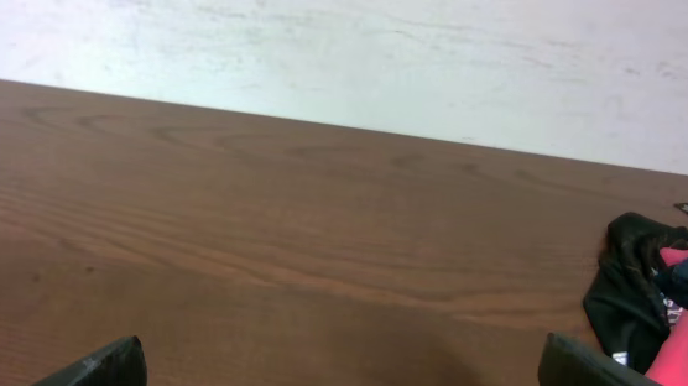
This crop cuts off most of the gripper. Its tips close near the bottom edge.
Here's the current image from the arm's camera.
Q: Relative to the TCP, is the dark cloth located at x=624, y=304 off to the right?
A: yes
Q: Tool tip moves 8.5 cm along its heading. Still short of the dark cloth located at x=624, y=304 afterwards?
A: yes
